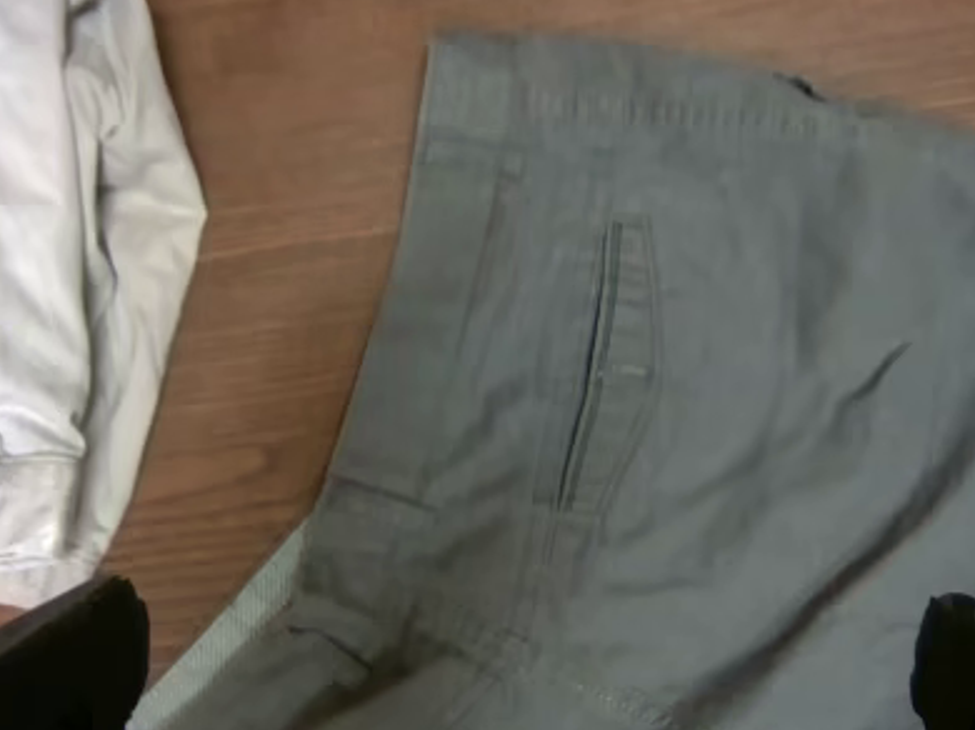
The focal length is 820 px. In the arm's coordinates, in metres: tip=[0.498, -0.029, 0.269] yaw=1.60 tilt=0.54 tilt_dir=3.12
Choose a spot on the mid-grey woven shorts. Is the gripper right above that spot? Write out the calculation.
Mid-grey woven shorts: at (818, 368)
Where the gripper would land: (513, 464)
Gap right in the picture ≈ 0.139 m
Gap up in the picture ≈ 0.045 m
Picture right, in the arm's axes = (cos(yaw), sin(yaw)) = (cos(1.60), sin(1.60)) = (-0.029, 1.000)
Picture up, in the arm's axes = (-sin(yaw), cos(yaw)) = (-1.000, -0.029)
Move = gap right × picture right + gap up × picture up = 0.139 × (-0.029, 1.000) + 0.045 × (-1.000, -0.029) = (-0.049, 0.138) m
Goal = tip + move = (0.498, -0.029) + (-0.049, 0.138) = (0.449, 0.109) m
Distance to move = √((-0.049)² + 0.138²) = 0.146 m
Lined up (within 0.02 m)? 0.146 ≥ 0.02, so no
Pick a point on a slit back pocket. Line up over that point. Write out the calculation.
Slit back pocket: at (623, 338)
Where the gripper would land: (513, 464)
Gap right in the picture ≈ 0.050 m
Gap up in the picture ≈ 0.058 m
Picture right, in the arm's axes = (cos(yaw), sin(yaw)) = (cos(1.60), sin(1.60)) = (-0.029, 1.000)
Picture up, in the arm's axes = (-sin(yaw), cos(yaw)) = (-1.000, -0.029)
Move = gap right × picture right + gap up × picture up = 0.050 × (-0.029, 1.000) + 0.058 × (-1.000, -0.029) = (-0.059, 0.048) m
Goal = tip + move = (0.498, -0.029) + (-0.059, 0.048) = (0.439, 0.019) m
Distance to move = √((-0.059)² + 0.048²) = 0.076 m
Lined up before moving (within 0.02 m)? 0.076 ≥ 0.02, so no
